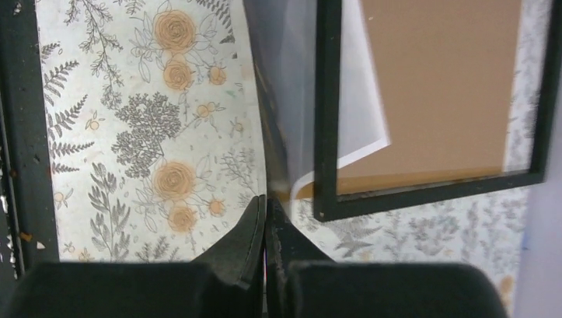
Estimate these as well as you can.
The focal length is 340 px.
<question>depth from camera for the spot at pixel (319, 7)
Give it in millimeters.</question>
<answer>~358 millimetres</answer>
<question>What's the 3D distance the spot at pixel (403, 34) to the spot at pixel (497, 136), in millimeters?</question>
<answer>~241 millimetres</answer>
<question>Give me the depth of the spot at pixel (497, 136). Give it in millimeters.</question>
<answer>~529 millimetres</answer>
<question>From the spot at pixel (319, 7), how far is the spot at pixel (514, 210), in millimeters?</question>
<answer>~490 millimetres</answer>
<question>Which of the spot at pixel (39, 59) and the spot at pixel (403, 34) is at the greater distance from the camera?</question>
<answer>The spot at pixel (403, 34)</answer>
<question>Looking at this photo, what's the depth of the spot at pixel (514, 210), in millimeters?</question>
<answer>~583 millimetres</answer>
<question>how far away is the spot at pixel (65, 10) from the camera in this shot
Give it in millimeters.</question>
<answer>~279 millimetres</answer>
